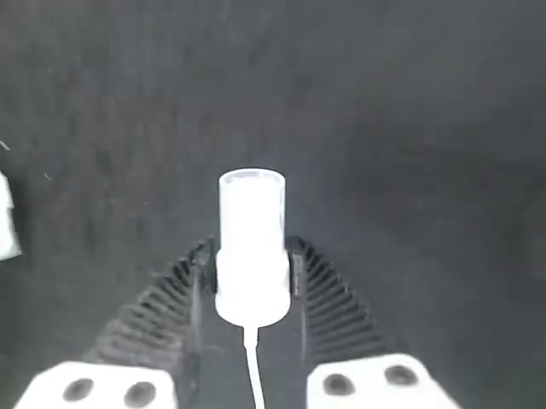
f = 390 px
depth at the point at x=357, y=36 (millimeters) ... 204
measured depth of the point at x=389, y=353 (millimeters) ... 87
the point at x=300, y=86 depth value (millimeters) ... 206
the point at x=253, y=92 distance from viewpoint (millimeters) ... 206
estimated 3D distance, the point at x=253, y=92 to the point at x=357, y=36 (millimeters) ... 62
